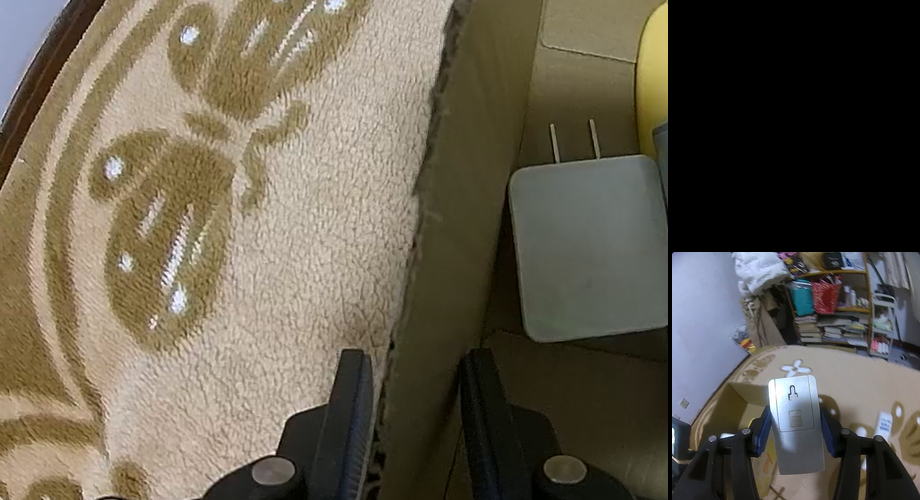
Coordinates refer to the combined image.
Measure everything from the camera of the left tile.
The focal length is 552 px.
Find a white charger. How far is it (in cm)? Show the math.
Position in the image: (589, 250)
Endpoints: (582, 160), (603, 335)
Apparent size = sqrt((603 - 582)^2 + (335 - 160)^2) = 176 px
Physical size: about 5.0 cm
Distance = focal length * physical size / apparent size = 552 * 5.0 / 176 = 15.7 cm
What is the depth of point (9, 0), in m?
0.739
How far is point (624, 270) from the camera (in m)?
0.145
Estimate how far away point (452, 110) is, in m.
0.079
